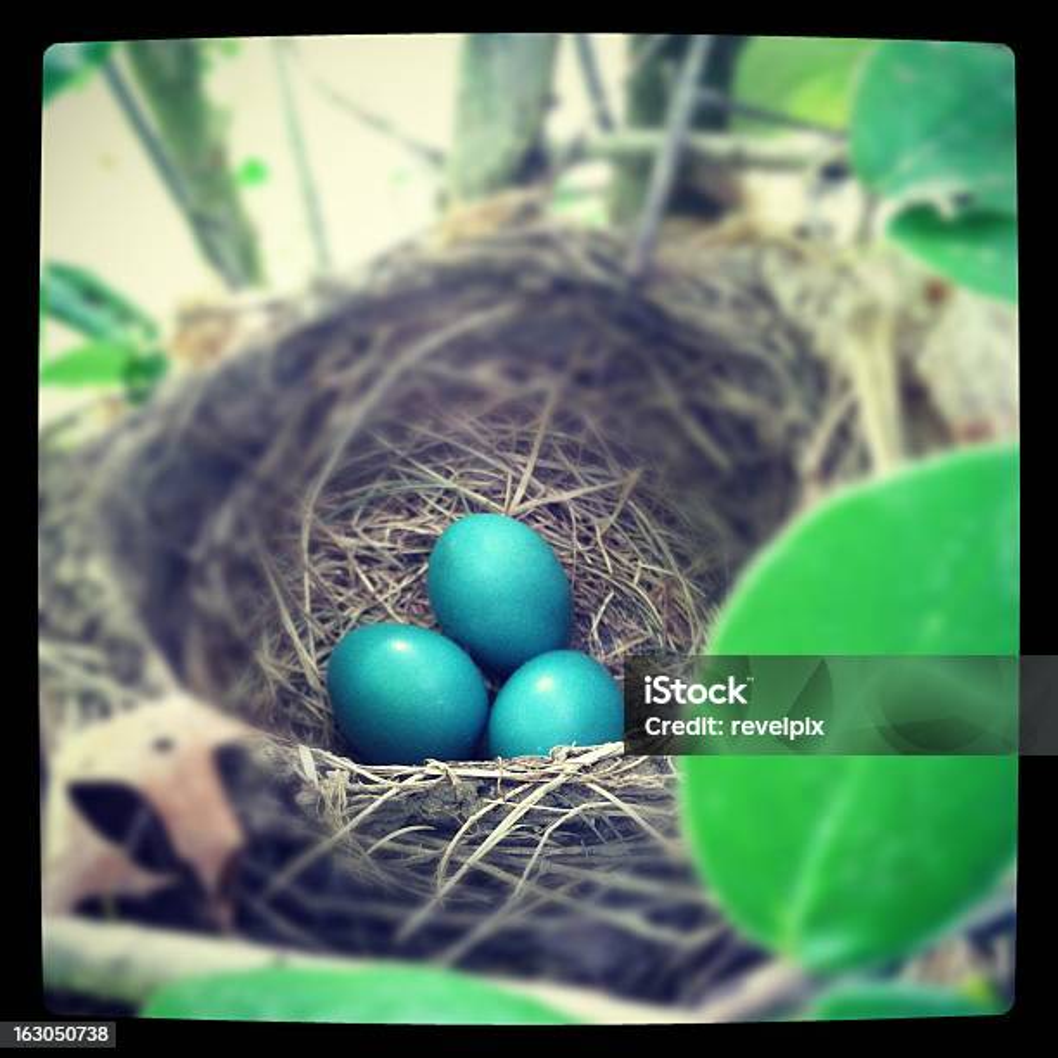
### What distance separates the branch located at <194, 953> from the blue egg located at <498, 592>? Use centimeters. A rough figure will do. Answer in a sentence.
That's roughly 8 centimeters.

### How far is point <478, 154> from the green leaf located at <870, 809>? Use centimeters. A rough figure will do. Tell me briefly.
Roughly 11 centimeters.

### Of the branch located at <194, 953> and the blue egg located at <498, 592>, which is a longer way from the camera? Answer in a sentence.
I'd go with the blue egg.

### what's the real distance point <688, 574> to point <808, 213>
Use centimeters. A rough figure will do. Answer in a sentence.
They're about 8 centimeters apart.

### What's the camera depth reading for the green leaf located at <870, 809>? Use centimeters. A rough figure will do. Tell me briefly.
Close to 20 centimeters.

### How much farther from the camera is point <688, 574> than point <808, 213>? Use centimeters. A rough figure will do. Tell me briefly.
by 6 centimeters

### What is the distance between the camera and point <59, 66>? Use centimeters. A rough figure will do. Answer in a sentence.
Its depth is about 25 centimeters.

